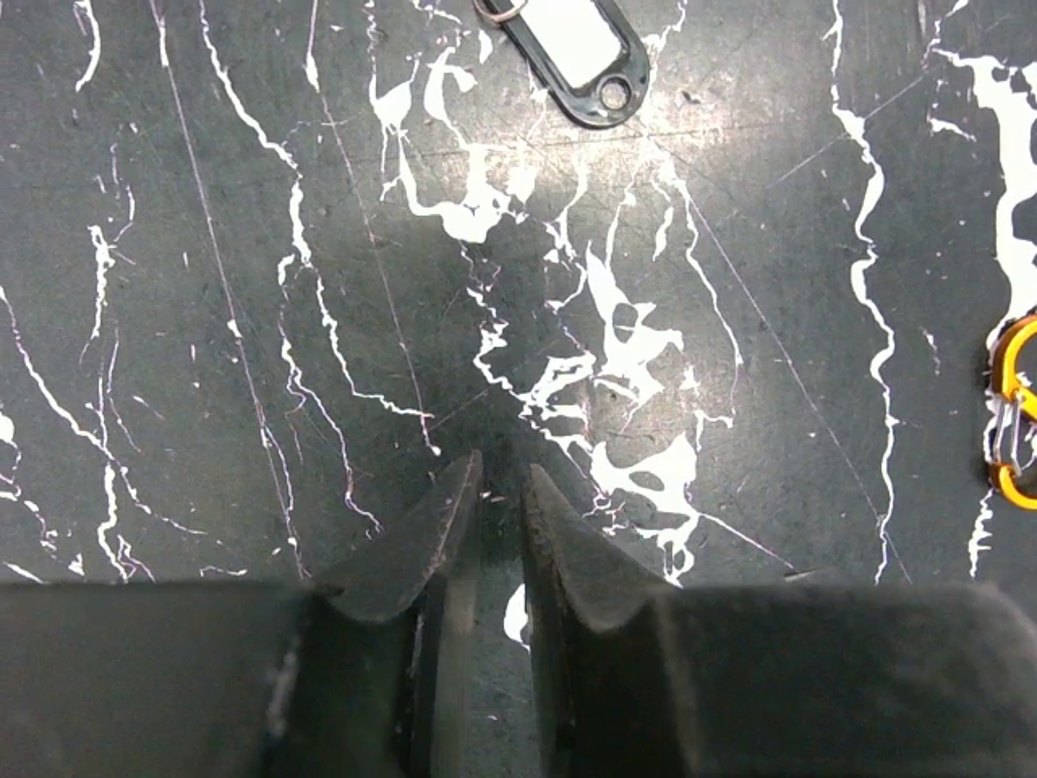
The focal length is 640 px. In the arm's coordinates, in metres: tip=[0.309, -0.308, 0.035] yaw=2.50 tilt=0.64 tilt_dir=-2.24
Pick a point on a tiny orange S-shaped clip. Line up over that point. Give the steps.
Tiny orange S-shaped clip: at (1016, 396)
Spot straight below the gripper: (498, 451)
Error right in the image ≈ 0.130 m
Error up in the image ≈ 0.017 m
Image right, in the arm's axes = (cos(yaw), sin(yaw)) = (cos(2.50), sin(2.50)) = (-0.801, 0.598)
Image up, in the arm's axes = (-sin(yaw), cos(yaw)) = (-0.598, -0.801)
Move = error right × image right + error up × image up = 0.130 × (-0.801, 0.598) + 0.017 × (-0.598, -0.801) = (-0.114, 0.064) m
Goal = tip + move = (0.309, -0.308) + (-0.114, 0.064) = (0.195, -0.244) m
Length of the move = √((-0.114)² + 0.064²) = 0.131 m
Lined up already (within 0.02 m)? 0.131 ≥ 0.02, so no
